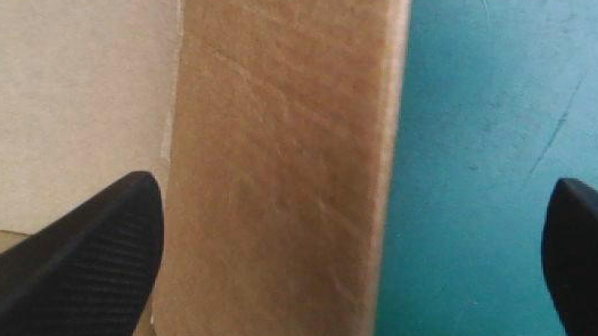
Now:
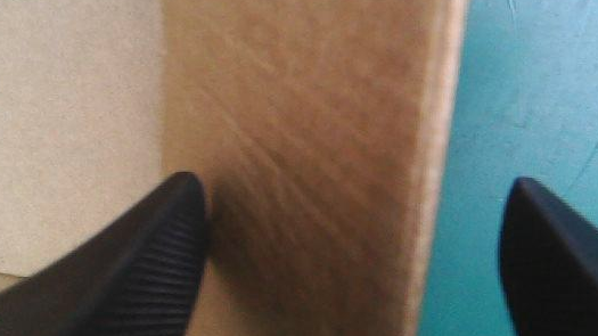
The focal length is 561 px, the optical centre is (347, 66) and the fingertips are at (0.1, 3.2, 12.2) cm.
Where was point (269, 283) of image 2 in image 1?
[274, 189]
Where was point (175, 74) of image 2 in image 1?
[193, 48]
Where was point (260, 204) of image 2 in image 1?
[268, 128]
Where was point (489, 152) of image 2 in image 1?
[469, 127]
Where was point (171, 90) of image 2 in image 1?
[188, 62]
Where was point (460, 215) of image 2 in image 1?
[446, 184]
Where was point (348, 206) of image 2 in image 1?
[339, 101]
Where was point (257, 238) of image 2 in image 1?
[265, 157]
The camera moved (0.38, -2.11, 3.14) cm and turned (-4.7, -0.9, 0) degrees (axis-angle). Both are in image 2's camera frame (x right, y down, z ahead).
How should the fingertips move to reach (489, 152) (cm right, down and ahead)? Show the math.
Match in image 1: (469, 127)
Lens distortion: small
Without the rotation = (469, 127) rotated by (4.7, 0.9, 0) degrees = (478, 81)
Parallax in y = 81 - 152 = -71 px
Pixels from centre = 81 - 66 = 15 px
Depth = (focal length * move down - pixels from centre * move ahead) / parallax = (561 * (-2.11) - 15 * 3.14) / (-71) = (-1183.71 - 47.1) / (-71) = -1230.81 / (-71) = 17.3 cm
Right of the camera = (x - centre x) * depth / focal length = (489 - 347) * 17.3 / 561 = 4.4 cm
Down from the camera = (y - centre y) * depth / focal length = (152 - 66) * 17.3 / 561 = 2.7 cm
Offset = (right, down, depth) - fingertips = (4.4, 2.7, 17.3) - (0.1, 3.2, 12.2) = (4.3, -0.5, 5.1) cm
Would closing now pinch that exact spot? no
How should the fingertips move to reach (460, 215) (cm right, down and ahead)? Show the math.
Match in image 1: (446, 184)
Lens distortion: small
Without the rotation = (446, 184) rotated by (4.7, 0.9, 0) degrees = (454, 137)
Parallax in y = 137 - 215 = -78 px
Pixels from centre = 137 - 66 = 71 px
Depth = (focal length * move down - pixels from centre * move ahead) / parallax = (561 * (-2.11) - 71 * 3.14) / (-78) = (-1183.71 - 222.94) / (-78) = -1406.65 / (-78) = 18.0 cm
Right of the camera = (x - centre x) * depth / focal length = (460 - 347) * 18.0 / 561 = 3.6 cm
Down from the camera = (y - centre y) * depth / focal length = (215 - 66) * 18.0 / 561 = 4.8 cm
Offset = (right, down, depth) - fingertips = (3.6, 4.8, 18.0) - (0.1, 3.2, 12.2) = (3.5, 1.6, 5.8) cm
Would closing now pinch that exact spot? no
